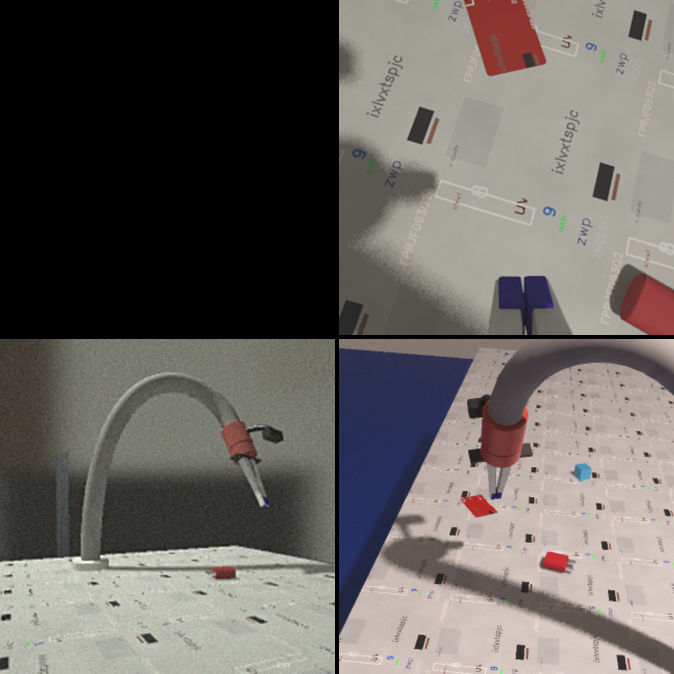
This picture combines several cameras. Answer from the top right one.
Tell me which of the card at (505, 35) and the charger at (658, 308) sits nearer to the lens.
[A] the charger
[B] the card
=> A
From where this photo was taken, how far away is the spot at (586, 184)?
[A] 68.2 cm
[B] 6.5 cm
[C] 31.2 cm
[D] 14.3 cm
=> C
Depth of the spot at (544, 134) from the viewer?
[A] 18.1 cm
[B] 31.9 cm
=> B
what is distance of the spot at (498, 8) to the camera
[A] 21.7 cm
[B] 34.4 cm
=> B
What distance is the spot at (424, 38) from the camera at?
[A] 32.9 cm
[B] 18.4 cm
=> A
If I'm looking through this camera, how far away is the spot at (569, 278)?
[A] 54.8 cm
[B] 29.1 cm
=> B
depth of the spot at (626, 70)
[A] 34.3 cm
[B] 73.2 cm
=> A
The spot at (507, 67) — depth?
[A] 17.8 cm
[B] 61.2 cm
[C] 33.0 cm
[D] 113.7 cm
=> C
